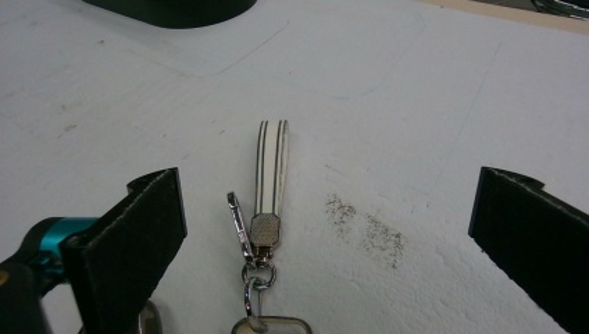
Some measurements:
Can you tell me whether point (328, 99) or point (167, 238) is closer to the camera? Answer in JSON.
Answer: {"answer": "point (167, 238)"}
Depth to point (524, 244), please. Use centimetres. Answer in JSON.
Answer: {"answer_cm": 7.4}
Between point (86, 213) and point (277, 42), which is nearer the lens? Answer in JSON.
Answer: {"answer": "point (86, 213)"}
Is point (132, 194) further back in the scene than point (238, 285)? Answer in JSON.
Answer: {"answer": false}
